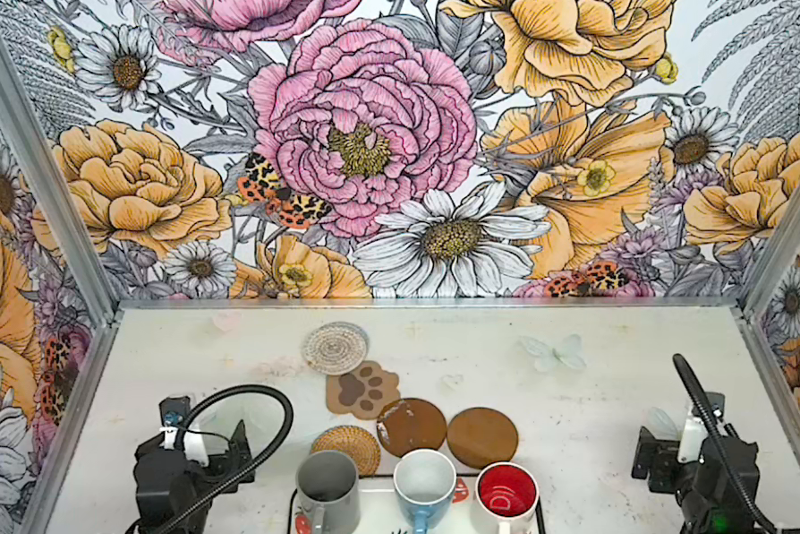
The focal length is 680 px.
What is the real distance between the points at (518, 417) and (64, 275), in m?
0.797
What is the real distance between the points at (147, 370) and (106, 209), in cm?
27.7
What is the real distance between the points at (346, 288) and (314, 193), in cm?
21.9
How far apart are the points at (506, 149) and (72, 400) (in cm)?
83.8
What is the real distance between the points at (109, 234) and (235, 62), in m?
0.403
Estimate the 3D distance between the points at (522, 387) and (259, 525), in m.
0.481
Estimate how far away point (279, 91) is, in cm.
98.2
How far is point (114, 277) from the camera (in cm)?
125.1
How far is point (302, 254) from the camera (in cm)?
120.7
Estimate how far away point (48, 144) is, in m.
1.038
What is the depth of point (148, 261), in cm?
122.4
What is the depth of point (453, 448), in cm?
104.8
